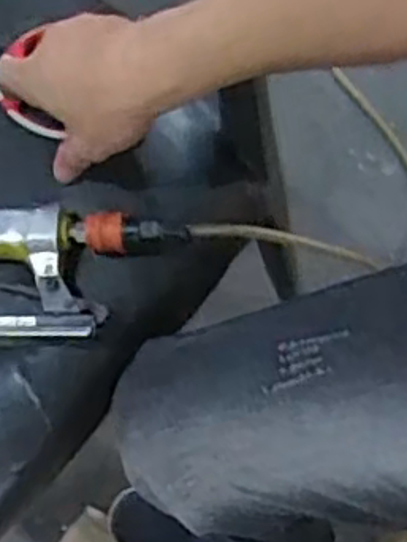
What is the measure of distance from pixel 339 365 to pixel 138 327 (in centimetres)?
17.9

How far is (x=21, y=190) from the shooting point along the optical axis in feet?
2.267

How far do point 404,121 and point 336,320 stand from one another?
2.168 ft

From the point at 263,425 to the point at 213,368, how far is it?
0.159 feet

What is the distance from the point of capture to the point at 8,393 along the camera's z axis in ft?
2.114

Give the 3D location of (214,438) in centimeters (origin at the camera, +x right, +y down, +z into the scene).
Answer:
(0.7, 10.4, 54.3)

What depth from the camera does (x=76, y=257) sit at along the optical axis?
65.3 cm

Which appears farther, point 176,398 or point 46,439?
point 46,439

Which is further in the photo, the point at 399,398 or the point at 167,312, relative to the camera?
the point at 167,312

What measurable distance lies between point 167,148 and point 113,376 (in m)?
0.184

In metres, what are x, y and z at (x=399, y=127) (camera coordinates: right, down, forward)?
(0.254, -0.184, 1.142)

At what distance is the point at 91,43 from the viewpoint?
0.574 metres

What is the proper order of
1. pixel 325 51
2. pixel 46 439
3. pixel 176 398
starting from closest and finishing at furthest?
1. pixel 325 51
2. pixel 176 398
3. pixel 46 439

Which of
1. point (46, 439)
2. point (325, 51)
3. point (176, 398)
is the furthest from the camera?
point (46, 439)

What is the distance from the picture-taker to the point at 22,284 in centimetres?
65.1

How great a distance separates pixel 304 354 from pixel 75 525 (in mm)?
585

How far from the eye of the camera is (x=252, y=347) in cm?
55.2

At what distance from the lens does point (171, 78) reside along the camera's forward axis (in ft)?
1.766

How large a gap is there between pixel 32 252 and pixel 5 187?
0.247 ft

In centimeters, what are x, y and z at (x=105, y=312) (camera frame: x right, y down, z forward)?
(-7.0, 3.0, 63.1)

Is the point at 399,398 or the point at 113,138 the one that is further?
the point at 113,138

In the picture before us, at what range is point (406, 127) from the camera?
1145 millimetres

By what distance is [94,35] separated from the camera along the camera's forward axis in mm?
584
